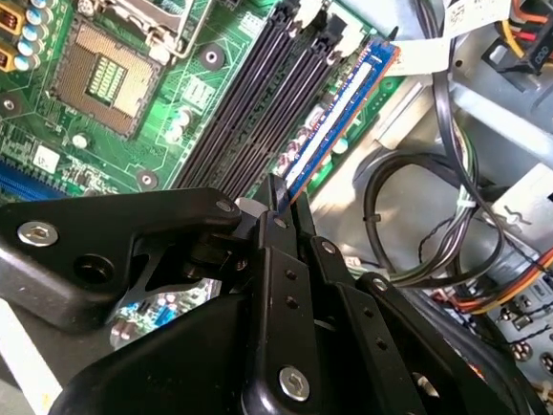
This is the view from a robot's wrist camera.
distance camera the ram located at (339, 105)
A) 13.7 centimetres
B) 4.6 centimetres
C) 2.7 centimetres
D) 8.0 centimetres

A

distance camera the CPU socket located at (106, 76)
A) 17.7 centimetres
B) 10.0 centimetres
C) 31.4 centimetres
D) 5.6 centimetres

A

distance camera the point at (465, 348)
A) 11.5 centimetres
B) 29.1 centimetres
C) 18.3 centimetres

C

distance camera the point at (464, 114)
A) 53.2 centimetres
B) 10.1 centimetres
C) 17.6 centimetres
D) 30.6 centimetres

C

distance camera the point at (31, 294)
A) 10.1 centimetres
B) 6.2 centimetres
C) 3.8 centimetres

B

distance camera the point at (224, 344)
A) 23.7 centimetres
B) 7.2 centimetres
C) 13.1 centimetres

B

